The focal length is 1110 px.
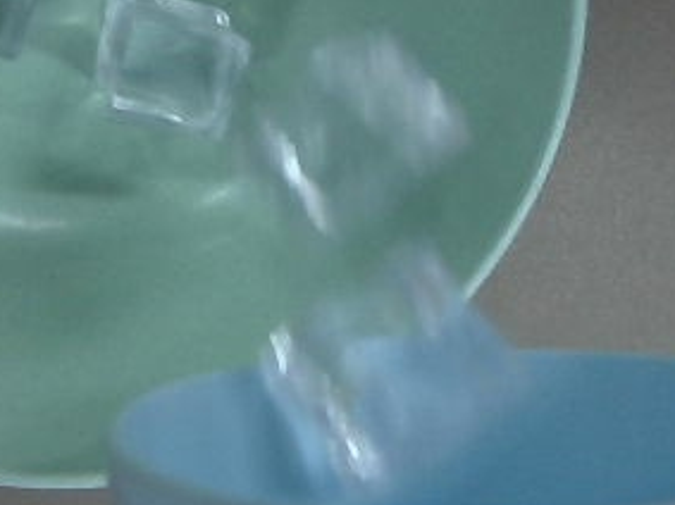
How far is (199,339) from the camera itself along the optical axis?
223 millimetres

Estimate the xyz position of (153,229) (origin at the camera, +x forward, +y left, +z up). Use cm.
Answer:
(21.9, 3.6, 0.5)

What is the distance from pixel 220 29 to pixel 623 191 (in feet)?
0.330

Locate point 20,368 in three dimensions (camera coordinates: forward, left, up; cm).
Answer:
(20.9, 5.8, -2.1)

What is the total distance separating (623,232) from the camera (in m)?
0.254

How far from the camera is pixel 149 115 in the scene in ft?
0.690

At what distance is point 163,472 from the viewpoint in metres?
0.154

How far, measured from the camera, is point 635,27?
0.764 feet

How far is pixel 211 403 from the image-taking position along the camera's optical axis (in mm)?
197

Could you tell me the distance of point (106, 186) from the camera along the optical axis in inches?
8.41

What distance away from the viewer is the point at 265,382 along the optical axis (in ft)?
0.672

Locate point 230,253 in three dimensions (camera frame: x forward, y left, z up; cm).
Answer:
(22.3, 2.1, 0.0)

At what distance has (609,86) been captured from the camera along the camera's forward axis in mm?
237
